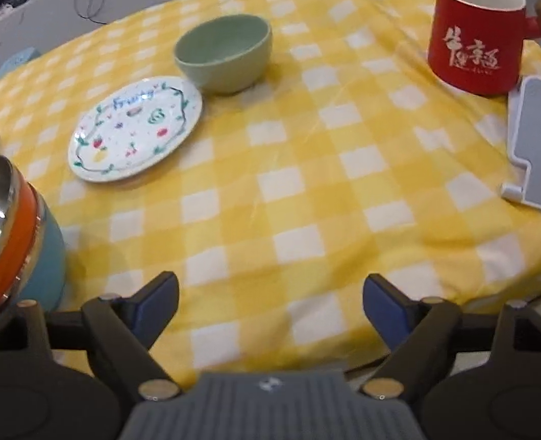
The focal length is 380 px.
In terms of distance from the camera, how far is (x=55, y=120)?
0.41 m

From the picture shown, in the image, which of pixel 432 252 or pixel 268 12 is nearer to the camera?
pixel 432 252

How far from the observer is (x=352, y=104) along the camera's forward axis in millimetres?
320

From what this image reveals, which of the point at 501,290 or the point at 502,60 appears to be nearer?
the point at 501,290

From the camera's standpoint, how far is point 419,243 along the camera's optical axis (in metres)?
0.23

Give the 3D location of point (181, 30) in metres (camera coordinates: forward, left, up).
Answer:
(0.471, 0.123, 0.258)

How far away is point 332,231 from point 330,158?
2.60 inches

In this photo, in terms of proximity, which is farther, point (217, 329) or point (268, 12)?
point (268, 12)

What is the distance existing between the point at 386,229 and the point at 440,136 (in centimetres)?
9.9

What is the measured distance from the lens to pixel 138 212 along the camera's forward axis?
29.8cm

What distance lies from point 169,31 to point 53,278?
388 millimetres

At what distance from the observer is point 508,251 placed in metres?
0.22

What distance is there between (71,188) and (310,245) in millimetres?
235

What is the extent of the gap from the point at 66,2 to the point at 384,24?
1.64 metres

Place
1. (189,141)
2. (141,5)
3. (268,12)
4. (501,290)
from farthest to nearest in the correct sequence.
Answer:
1. (141,5)
2. (268,12)
3. (189,141)
4. (501,290)

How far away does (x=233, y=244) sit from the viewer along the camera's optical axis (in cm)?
26.5

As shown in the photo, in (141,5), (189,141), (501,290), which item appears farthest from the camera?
(141,5)

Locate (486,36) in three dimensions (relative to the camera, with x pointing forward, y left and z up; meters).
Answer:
(0.242, -0.171, 0.141)

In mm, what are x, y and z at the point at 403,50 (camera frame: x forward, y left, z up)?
(338, -133, 166)

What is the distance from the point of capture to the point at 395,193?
26.0 centimetres

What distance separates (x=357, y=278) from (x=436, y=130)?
14.4 centimetres

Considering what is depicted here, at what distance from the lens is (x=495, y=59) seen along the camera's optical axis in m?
0.26

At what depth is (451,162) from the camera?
0.860 ft
